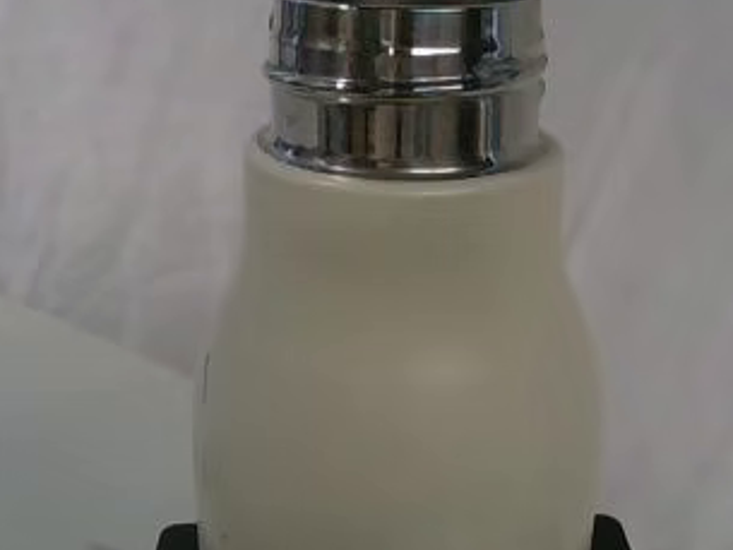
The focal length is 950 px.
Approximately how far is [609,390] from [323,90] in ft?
1.485

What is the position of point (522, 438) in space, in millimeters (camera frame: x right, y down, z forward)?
(22, 23, 136)

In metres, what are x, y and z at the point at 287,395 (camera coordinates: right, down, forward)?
(-0.011, 0.017, 0.134)

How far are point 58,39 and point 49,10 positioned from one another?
2.0cm

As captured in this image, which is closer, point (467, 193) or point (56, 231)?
point (467, 193)

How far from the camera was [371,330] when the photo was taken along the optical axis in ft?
0.423

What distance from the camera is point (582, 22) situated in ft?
1.654

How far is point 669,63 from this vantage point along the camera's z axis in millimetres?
493

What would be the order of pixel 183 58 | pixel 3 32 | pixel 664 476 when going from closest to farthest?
pixel 664 476
pixel 183 58
pixel 3 32

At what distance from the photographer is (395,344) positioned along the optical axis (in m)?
0.129

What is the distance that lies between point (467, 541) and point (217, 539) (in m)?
0.040

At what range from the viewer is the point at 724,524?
539 mm

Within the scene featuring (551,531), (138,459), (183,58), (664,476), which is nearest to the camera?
(551,531)

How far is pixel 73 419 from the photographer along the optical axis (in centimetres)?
50.4

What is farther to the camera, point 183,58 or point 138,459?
point 183,58

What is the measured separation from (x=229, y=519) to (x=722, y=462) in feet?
1.471

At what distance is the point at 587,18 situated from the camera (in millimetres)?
503

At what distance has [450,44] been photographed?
4.72 inches

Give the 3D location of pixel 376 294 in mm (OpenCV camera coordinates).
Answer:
(1, 2, 128)

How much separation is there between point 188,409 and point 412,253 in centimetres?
44.0

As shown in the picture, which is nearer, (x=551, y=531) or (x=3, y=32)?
(x=551, y=531)

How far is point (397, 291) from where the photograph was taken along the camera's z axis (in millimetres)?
127

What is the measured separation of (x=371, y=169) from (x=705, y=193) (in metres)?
0.418
